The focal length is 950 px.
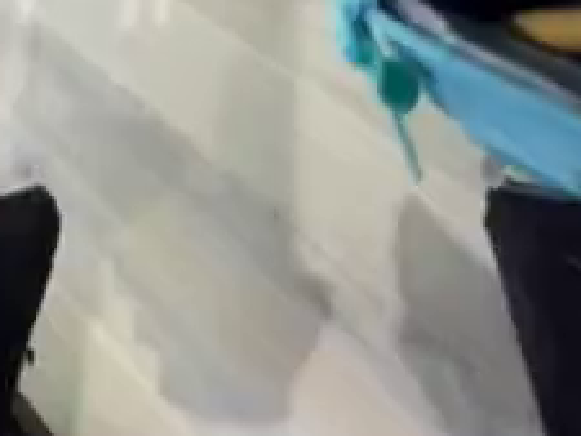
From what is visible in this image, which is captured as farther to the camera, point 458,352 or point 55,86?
point 55,86

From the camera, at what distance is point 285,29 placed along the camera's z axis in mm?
332

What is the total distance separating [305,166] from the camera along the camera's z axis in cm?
32.7

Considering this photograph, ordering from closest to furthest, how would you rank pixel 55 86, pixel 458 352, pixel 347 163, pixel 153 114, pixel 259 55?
pixel 458 352 < pixel 347 163 < pixel 259 55 < pixel 153 114 < pixel 55 86

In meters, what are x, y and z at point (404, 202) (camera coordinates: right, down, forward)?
(0.036, -0.005, 0.301)

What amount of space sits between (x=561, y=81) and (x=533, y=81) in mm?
18

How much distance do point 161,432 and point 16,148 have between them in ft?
0.503

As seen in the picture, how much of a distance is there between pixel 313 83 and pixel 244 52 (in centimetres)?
3.6

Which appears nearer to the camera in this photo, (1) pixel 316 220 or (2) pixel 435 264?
(2) pixel 435 264

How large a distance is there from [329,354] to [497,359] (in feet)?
0.203

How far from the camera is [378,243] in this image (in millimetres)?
308

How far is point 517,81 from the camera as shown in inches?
7.95

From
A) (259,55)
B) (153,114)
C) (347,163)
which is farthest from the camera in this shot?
(153,114)

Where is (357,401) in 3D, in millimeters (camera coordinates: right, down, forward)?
(22, 59, 314)

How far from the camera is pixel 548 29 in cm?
21.4

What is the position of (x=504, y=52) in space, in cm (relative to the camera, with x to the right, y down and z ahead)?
(4.8, -3.7, 21.1)

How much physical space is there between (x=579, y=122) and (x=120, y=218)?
238mm

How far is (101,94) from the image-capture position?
1.307 feet

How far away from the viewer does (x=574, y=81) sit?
0.706 feet

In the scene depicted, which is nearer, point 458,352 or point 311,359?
point 458,352

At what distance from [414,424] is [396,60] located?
0.427 ft

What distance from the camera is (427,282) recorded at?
0.971 ft

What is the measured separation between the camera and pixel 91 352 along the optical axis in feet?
1.320
